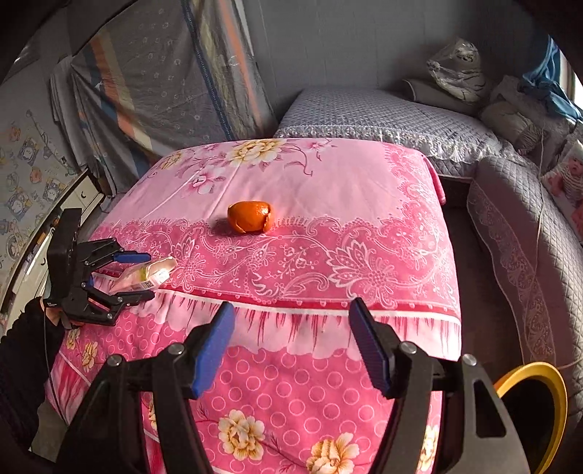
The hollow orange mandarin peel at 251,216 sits 28.5 centimeters from the camera.
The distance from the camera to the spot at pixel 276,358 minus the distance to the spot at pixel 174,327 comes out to -3.6 centimeters.
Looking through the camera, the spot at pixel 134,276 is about 24.4 centimeters away.
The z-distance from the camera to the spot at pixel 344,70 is 127.1 centimeters.
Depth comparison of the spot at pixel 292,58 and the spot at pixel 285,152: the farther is the spot at pixel 292,58.
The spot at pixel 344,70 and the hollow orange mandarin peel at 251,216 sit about 169.6 centimeters from each other.
